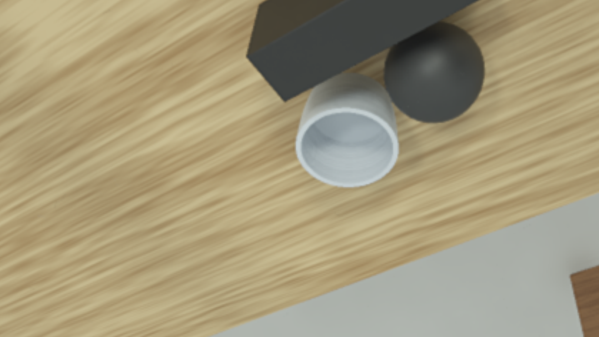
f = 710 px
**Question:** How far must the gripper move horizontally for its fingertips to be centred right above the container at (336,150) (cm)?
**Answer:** 14.7cm

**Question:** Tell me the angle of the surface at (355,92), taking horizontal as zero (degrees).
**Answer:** 85°

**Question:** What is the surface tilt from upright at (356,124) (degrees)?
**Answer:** 90°

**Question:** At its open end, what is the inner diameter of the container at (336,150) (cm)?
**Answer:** 5.6cm

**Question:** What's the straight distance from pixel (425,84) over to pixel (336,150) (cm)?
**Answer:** 10.5cm

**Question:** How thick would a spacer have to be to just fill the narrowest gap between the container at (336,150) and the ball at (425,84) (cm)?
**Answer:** 0.9cm

